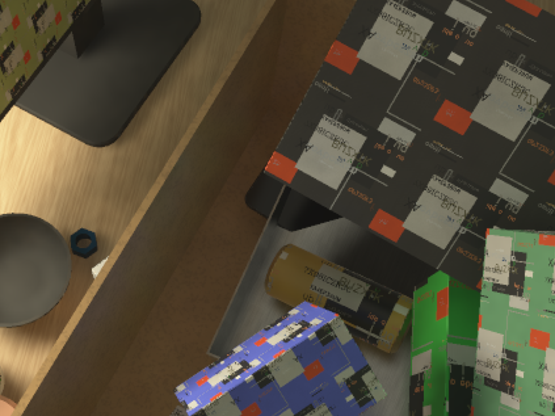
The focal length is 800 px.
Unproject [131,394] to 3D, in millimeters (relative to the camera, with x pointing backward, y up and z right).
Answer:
(-753, -178, -139)

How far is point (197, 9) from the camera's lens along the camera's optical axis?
0.938 metres

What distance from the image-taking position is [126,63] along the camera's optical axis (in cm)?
89.9

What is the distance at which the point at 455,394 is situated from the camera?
62.2cm

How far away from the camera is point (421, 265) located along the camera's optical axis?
0.778m

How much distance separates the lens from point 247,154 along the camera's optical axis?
874mm

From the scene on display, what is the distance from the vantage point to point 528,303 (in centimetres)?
53.9

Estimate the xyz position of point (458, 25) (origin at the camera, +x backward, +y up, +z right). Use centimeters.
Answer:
(-58.8, 12.8, 12.7)

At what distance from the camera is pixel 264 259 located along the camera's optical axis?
79.9cm

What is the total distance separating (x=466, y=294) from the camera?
2.147ft

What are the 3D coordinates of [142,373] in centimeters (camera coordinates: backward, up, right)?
(-76.3, -16.0, -13.1)

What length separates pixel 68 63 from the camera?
0.891 metres
